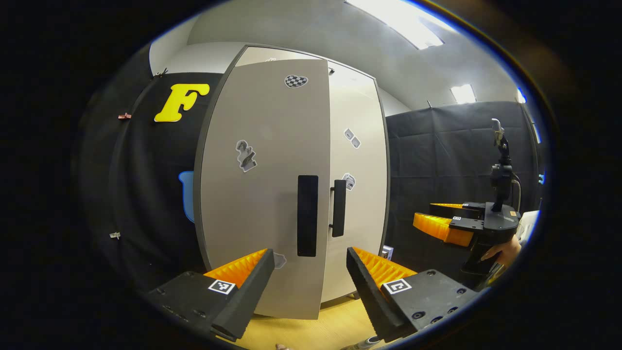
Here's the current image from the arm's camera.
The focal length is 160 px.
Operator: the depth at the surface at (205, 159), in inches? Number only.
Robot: 9.6
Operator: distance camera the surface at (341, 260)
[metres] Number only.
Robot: 0.399
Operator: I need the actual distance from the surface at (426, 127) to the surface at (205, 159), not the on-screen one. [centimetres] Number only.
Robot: 144.4
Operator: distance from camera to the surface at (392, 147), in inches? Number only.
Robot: 49.2
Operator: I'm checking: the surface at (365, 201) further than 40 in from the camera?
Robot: no
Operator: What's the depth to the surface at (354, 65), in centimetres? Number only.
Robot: 159.6
